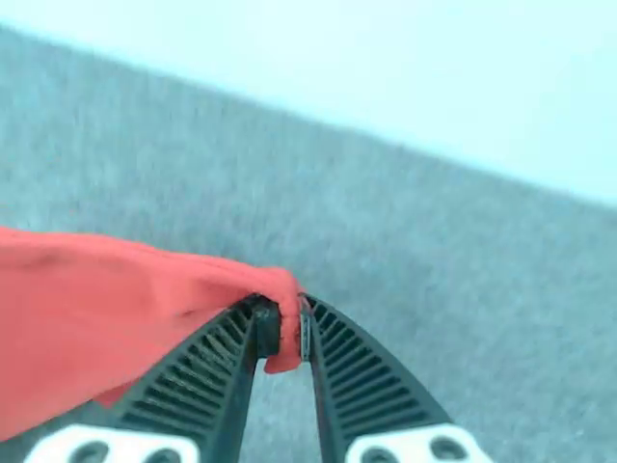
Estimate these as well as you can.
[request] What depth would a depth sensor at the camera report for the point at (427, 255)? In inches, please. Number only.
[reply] 18.5
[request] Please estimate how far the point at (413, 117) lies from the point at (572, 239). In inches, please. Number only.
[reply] 9.8
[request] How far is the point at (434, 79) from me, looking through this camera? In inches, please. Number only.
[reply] 17.4
